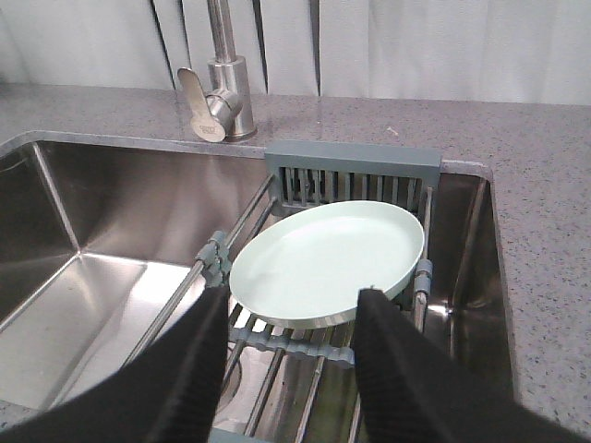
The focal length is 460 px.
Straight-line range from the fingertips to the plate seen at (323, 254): 33.8cm.
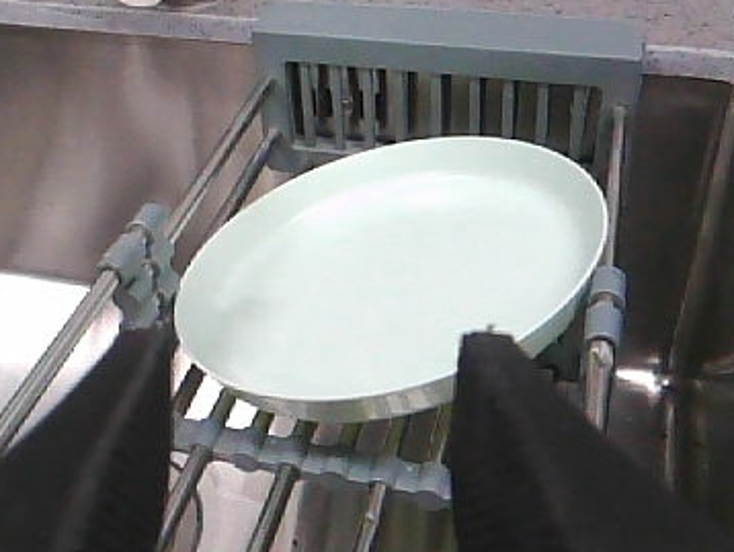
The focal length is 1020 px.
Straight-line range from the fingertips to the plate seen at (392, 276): 32.6cm.
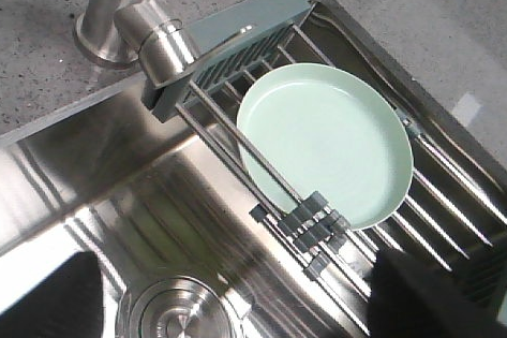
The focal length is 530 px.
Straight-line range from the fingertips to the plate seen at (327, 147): 44.0cm.
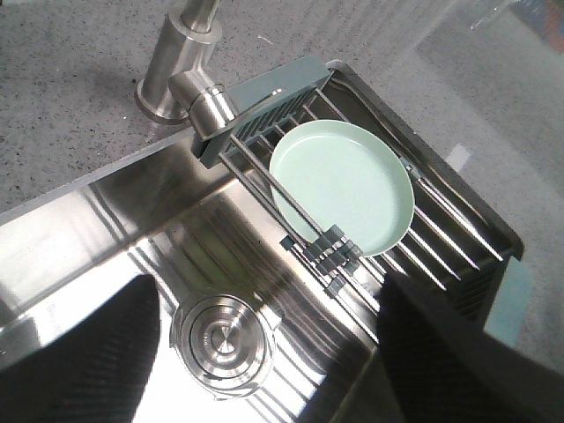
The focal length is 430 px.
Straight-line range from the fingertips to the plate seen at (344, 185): 44.4cm.
